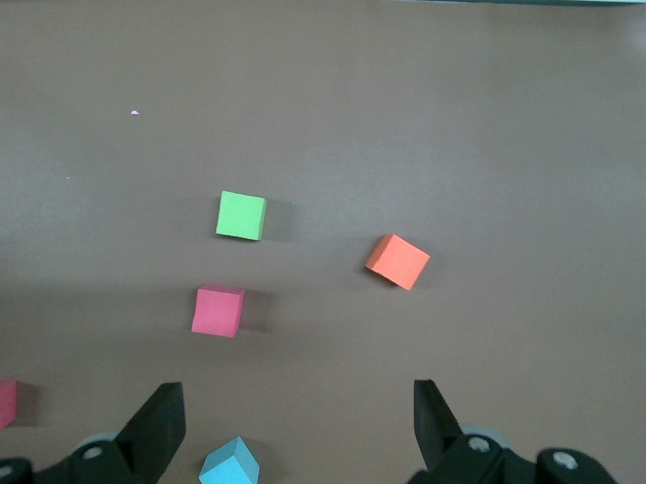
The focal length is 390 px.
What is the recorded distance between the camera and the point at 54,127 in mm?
575

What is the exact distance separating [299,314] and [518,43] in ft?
1.790

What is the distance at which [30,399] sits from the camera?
585 mm

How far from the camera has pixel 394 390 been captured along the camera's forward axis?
615 mm

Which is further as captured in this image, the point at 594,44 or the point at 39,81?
the point at 594,44

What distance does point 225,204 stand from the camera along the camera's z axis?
53.4cm

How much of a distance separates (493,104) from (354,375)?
478 mm

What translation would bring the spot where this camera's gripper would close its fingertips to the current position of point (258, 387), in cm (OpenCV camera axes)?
(-9.2, 16.4, 44.0)

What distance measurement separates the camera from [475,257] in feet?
2.020

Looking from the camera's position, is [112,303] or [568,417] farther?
[568,417]

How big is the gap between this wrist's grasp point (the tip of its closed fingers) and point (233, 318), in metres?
0.396

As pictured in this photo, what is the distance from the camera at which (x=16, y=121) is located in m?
0.572

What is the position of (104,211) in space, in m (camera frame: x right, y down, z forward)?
(-0.332, -0.049, 0.583)

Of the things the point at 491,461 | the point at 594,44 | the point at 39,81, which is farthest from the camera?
the point at 594,44

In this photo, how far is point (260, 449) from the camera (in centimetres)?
60.6

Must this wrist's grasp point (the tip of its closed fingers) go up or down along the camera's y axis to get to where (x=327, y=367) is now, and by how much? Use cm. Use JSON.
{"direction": "down", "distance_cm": 13.4}

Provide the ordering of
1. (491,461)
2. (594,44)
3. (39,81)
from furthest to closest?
(594,44) → (39,81) → (491,461)

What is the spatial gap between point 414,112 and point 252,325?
0.413m

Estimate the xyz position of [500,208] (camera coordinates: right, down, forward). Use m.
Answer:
(0.276, -0.056, 0.615)

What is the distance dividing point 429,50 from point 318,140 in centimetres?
22.3

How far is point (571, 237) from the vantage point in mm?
622

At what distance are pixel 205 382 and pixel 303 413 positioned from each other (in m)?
0.159

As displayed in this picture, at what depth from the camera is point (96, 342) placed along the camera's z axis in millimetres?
588

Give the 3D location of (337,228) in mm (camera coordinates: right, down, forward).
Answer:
(19, -23, 603)

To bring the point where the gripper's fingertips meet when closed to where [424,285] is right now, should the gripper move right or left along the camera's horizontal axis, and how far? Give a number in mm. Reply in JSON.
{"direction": "right", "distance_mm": 166}

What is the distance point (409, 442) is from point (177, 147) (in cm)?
58.4
